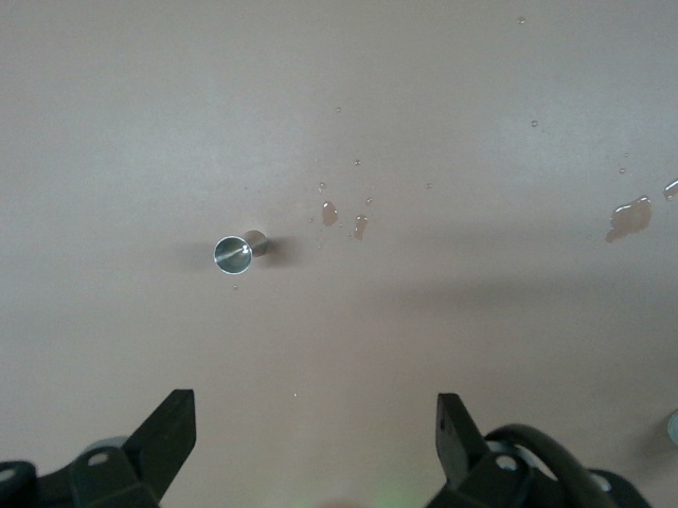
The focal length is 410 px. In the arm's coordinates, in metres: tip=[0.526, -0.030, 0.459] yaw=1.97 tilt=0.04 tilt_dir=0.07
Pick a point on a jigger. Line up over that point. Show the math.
Jigger: at (236, 251)
Spot straight below the gripper: (340, 259)
Offset right in the image ≈ -0.132 m
Offset up in the image ≈ 0.026 m
Image right, in the arm's axes = (cos(yaw), sin(yaw)) = (cos(1.97), sin(1.97)) = (-0.389, 0.921)
Image up, in the arm's axes = (-sin(yaw), cos(yaw)) = (-0.921, -0.389)
Move = offset right × image right + offset up × image up = -0.132 × (-0.389, 0.921) + 0.026 × (-0.921, -0.389) = (0.027, -0.132) m
New position = tip + move = (0.526, -0.030) + (0.027, -0.132) = (0.553, -0.162) m
Length of the move = √(0.027² + (-0.132)²) = 0.135 m
Lined up before moving (within 0.02 m)? 0.135 ≥ 0.02, so no
